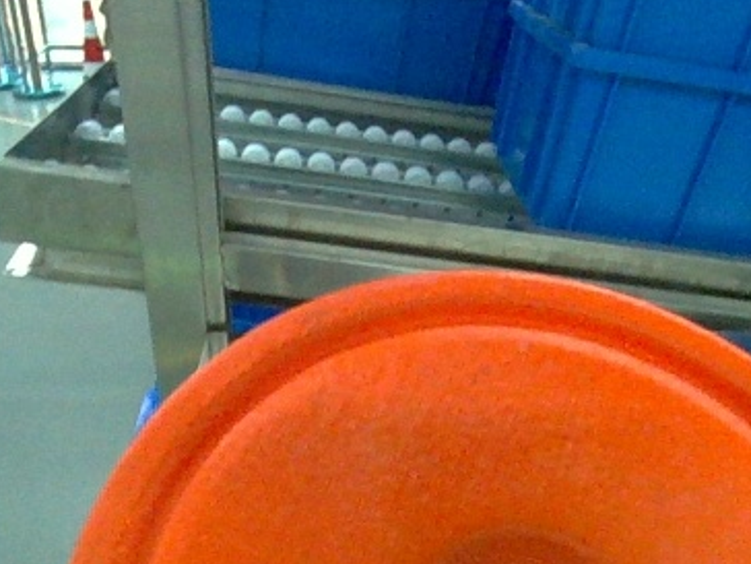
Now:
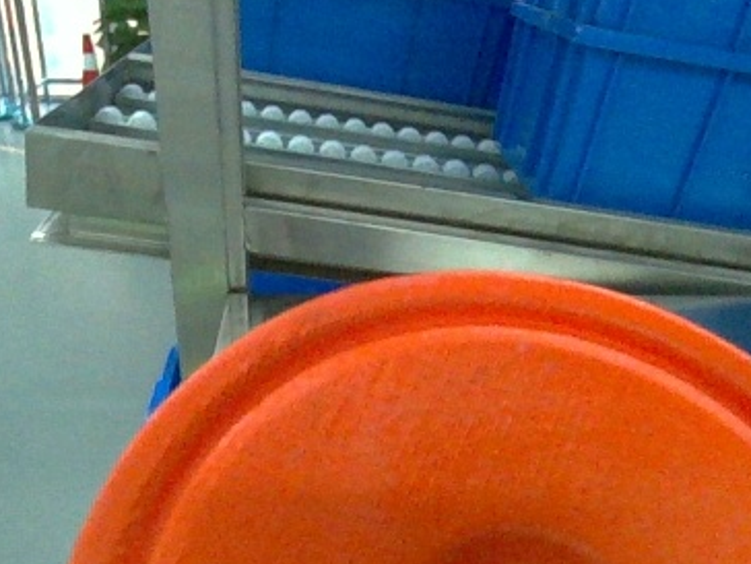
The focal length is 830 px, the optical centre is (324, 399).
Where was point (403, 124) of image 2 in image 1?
[397, 126]
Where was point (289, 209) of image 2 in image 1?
[271, 241]
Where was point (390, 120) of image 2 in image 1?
[385, 121]
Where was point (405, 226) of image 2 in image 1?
[392, 260]
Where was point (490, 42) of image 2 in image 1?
[489, 36]
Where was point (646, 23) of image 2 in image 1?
[645, 43]
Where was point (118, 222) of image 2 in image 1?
[95, 254]
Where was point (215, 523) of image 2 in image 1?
moved
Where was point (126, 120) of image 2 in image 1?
[107, 135]
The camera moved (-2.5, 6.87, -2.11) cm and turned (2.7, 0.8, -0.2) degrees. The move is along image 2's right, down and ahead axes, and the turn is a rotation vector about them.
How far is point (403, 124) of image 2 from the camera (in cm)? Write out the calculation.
Match in image 1: (397, 126)
Lens distortion: small
Corrected for the turn = (397, 126) rotated by (-2.7, -0.8, 0.2) degrees = (385, 169)
Parallax in y = 169 - 124 = 45 px
Pixels from centre = 169 - 399 = -230 px
Depth = (focal length · move down - pixels from centre · move ahead) / parallax = (830 · 6.87 - (-230) · (-2.11)) / 45 = (5702.1 - 485.3) / 45 = 5216.8 / 45 = 115.9 cm
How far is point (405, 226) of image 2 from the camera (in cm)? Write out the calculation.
Match in image 1: (392, 260)
Lens distortion: small
Corrected for the turn = (392, 260) rotated by (-2.7, -0.8, 0.2) degrees = (380, 300)
Parallax in y = 300 - 226 = 74 px
Pixels from centre = 300 - 399 = -99 px
Depth = (focal length · move down - pixels from centre · move ahead) / parallax = (830 · 6.87 - (-99) · (-2.11)) / 74 = (5702.1 - 208.89) / 74 = 5493.21 / 74 = 74.2 cm
